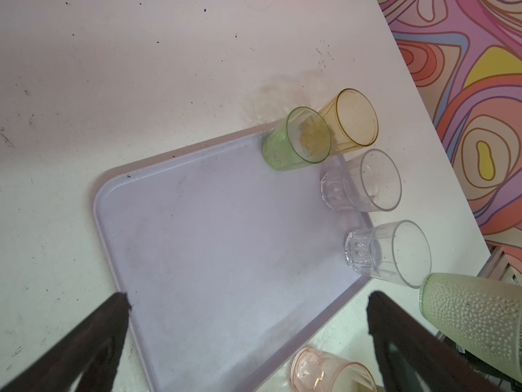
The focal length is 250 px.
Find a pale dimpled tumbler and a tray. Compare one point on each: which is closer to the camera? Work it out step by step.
Pale dimpled tumbler: at (474, 308), depth ≈ 22.5 cm
Tray: at (222, 233), depth ≈ 31.8 cm
Compare the depths: 22.5 < 31.8
Closer: pale dimpled tumbler
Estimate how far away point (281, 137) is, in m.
0.315
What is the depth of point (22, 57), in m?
0.270
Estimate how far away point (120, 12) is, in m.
0.332
